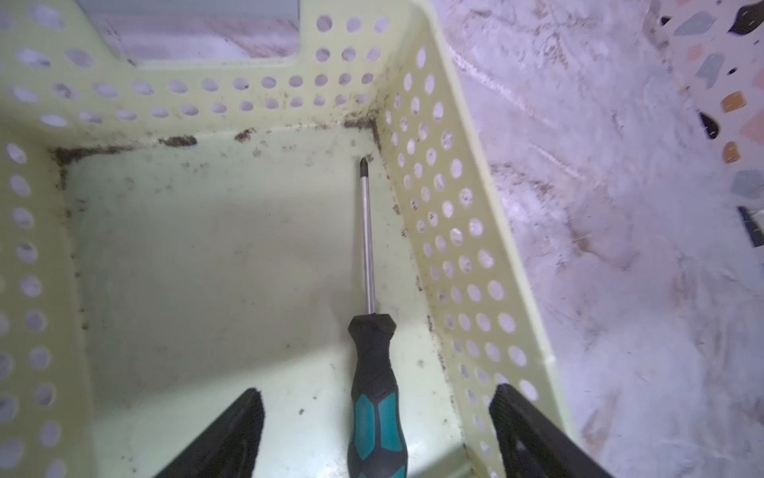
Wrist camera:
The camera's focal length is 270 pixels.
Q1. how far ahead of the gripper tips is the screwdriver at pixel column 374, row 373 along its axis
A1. 4.3 cm.

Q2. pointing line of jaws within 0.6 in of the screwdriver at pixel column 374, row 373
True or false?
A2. False.

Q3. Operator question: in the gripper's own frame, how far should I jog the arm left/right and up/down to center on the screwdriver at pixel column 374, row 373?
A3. Left: 0.1 cm, then down: 3.8 cm.

